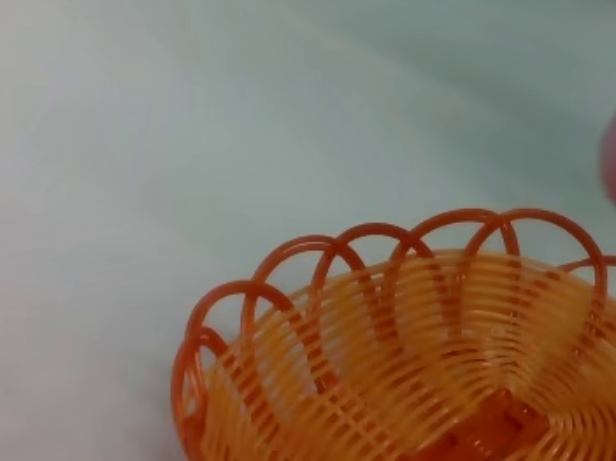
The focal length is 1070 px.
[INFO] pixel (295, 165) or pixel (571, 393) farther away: Pixel (295, 165)
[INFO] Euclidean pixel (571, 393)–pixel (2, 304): 16 cm
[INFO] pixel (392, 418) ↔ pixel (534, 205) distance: 16 cm
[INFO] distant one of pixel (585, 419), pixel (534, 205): Pixel (534, 205)
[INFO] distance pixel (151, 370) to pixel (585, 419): 12 cm
